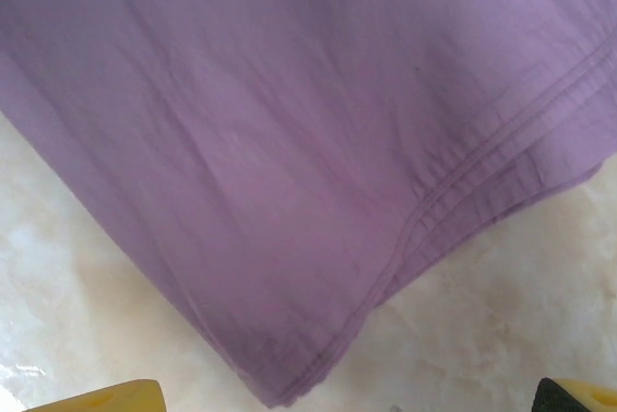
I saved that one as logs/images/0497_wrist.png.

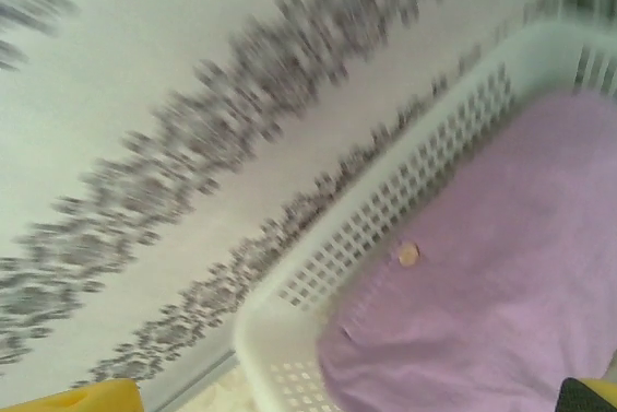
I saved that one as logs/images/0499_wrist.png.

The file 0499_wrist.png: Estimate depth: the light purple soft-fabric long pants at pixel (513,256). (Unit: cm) 26
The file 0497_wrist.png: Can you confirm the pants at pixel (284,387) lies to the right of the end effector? No.
